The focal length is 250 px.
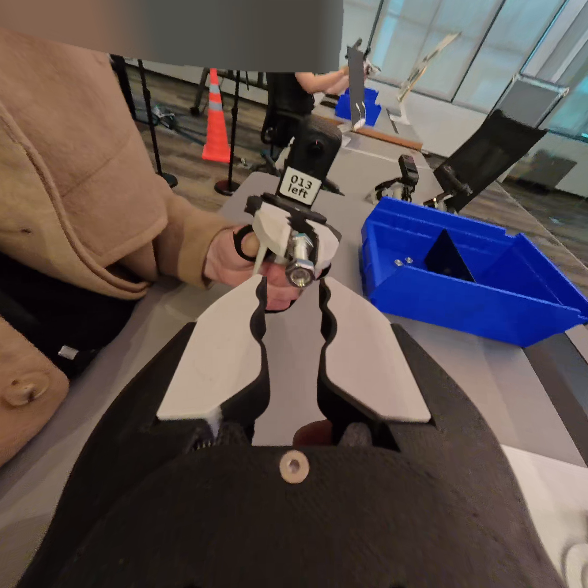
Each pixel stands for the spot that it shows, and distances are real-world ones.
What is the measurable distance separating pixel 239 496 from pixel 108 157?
0.265 m

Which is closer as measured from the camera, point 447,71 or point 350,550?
point 350,550

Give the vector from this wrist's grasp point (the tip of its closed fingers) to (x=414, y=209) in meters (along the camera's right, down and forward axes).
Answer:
(0.226, -0.153, 0.321)

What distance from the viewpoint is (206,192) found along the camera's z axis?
6.831 feet

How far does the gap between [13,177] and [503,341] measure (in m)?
0.586

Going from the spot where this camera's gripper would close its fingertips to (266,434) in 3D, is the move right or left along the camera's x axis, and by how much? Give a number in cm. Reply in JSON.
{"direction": "left", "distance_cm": 2.8}

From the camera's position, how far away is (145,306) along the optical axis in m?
0.317

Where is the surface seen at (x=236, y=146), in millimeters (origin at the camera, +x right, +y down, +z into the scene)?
(-678, -1746, 2927)

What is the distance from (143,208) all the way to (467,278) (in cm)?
45.0

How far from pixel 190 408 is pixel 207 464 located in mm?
18

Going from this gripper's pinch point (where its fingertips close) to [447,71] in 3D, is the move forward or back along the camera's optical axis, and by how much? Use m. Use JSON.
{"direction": "forward", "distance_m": 3.605}

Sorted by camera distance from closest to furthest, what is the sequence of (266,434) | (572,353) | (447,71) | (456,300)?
1. (266,434)
2. (456,300)
3. (572,353)
4. (447,71)

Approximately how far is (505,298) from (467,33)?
17.309ft

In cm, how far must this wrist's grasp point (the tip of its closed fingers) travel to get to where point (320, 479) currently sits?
10.6

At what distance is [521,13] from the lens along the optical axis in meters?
3.265

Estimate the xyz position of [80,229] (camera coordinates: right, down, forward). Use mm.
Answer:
(-174, -53, 201)

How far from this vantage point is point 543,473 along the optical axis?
0.881 feet

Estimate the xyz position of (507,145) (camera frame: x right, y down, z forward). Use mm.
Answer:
(844, -587, 974)

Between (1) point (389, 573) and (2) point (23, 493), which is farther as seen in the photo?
(2) point (23, 493)

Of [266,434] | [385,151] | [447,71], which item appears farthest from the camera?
[447,71]

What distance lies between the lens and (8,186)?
146 mm

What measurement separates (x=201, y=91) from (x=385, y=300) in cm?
408.4

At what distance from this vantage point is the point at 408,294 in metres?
0.351

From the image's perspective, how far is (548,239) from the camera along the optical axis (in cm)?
286.1

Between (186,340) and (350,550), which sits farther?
(186,340)

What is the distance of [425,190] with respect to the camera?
3.628ft

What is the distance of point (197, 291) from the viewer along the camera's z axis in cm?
35.1
